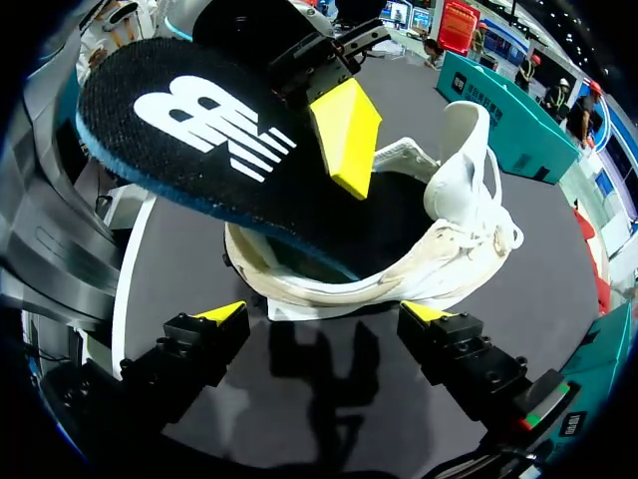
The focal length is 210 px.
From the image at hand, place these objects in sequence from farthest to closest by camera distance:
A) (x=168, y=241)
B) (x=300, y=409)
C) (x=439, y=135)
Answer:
(x=439, y=135) → (x=168, y=241) → (x=300, y=409)

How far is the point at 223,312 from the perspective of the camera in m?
0.09

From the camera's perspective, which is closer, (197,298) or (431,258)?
(431,258)

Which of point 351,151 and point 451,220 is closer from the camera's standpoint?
point 351,151

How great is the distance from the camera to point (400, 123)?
33.8 cm

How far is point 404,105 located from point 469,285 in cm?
40.0

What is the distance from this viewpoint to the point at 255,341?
170 millimetres

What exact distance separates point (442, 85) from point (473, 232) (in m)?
0.58

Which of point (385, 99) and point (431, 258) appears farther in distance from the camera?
point (385, 99)

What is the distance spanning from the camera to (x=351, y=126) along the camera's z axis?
7.4 centimetres

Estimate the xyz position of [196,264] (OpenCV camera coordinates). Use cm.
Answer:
(-14.0, 3.9, 20.6)

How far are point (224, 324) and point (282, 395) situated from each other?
12.2 cm

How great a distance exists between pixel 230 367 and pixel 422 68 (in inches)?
39.55

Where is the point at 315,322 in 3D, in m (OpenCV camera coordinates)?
(-0.005, 0.084, 0.180)

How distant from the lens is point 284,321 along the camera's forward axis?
0.18 meters

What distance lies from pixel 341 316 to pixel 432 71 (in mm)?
919

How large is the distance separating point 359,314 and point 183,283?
190 mm

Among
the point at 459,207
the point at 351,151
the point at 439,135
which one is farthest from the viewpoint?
the point at 439,135

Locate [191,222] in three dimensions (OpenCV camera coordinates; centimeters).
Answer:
(-16.5, -1.1, 23.4)

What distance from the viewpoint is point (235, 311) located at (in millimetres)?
97

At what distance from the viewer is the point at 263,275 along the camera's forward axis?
113mm

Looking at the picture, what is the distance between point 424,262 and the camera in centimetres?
11.0

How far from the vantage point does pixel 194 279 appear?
198 mm
